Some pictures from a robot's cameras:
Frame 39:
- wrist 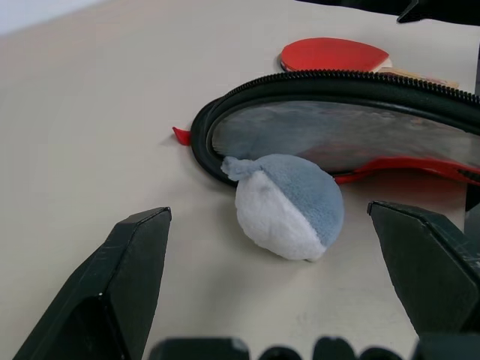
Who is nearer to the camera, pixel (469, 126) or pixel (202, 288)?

Pixel (469, 126) is closest.

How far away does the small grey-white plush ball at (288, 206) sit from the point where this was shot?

Somewhere near 0.149 m.

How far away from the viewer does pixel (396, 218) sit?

Close to 0.088 m.

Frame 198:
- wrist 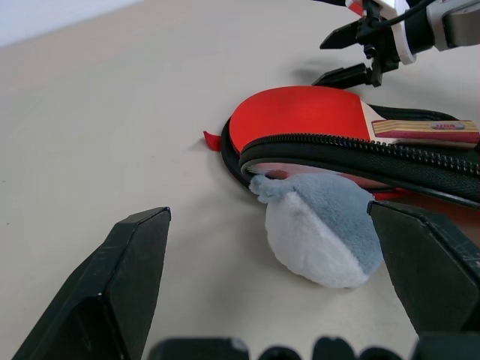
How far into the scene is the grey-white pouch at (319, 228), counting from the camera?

Roughly 0.149 m from the viewpoint.

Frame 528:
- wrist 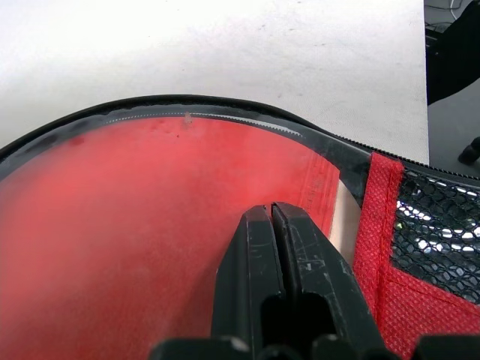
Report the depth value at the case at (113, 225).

Roughly 0.110 m from the viewpoint.

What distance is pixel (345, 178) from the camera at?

About 0.118 m from the camera.

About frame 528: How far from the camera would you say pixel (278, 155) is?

Roughly 0.127 m.

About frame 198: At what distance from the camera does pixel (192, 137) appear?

Close to 0.319 m.

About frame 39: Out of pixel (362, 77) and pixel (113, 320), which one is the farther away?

Farther: pixel (362, 77)

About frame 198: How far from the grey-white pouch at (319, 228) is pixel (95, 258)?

Best guess: 0.111 m.

